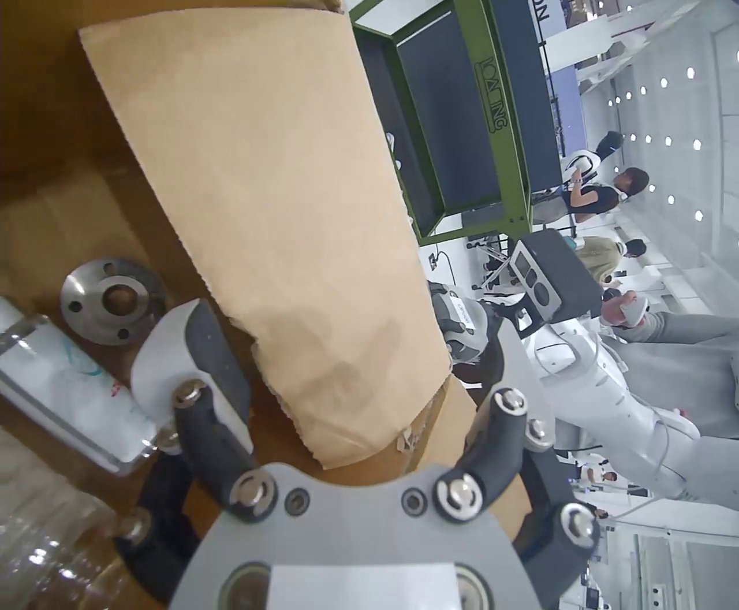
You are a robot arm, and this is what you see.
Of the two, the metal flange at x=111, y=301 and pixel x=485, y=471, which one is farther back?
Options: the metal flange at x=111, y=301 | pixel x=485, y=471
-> the metal flange at x=111, y=301
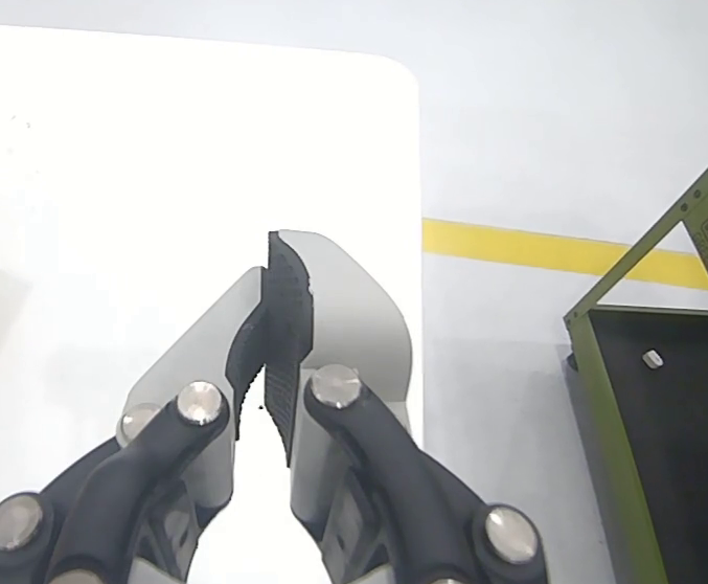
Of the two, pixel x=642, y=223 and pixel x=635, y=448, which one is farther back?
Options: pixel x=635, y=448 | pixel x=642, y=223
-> pixel x=642, y=223
